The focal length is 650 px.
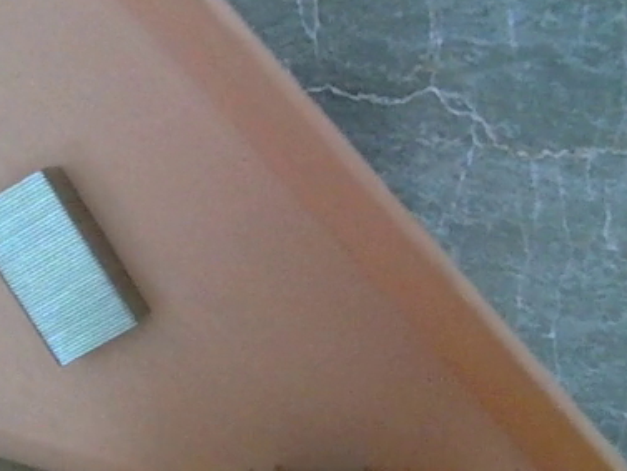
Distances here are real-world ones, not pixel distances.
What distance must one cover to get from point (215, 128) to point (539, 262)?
0.046 m

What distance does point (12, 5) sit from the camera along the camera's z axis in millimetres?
80

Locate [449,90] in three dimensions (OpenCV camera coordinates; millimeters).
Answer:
(17, -18, 85)

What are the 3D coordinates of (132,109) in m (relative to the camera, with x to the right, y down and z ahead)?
(-0.023, -0.016, 0.082)

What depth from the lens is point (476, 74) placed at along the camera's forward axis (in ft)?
0.279

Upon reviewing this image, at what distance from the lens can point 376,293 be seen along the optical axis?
8.6 centimetres

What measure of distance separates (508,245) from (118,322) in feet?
0.171

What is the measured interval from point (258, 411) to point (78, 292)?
0.029m

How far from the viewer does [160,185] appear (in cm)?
8.4

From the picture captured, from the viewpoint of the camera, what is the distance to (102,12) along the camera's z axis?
80 mm

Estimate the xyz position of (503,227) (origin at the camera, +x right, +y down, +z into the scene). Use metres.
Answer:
(0.025, -0.001, 0.088)

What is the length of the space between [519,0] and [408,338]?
4.5 centimetres

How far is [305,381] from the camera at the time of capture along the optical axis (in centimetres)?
8.8

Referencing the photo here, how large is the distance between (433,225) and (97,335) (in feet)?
0.151

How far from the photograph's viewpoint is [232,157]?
0.083 m

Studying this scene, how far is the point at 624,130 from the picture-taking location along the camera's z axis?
8.6 centimetres

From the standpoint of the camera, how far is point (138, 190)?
0.084 metres
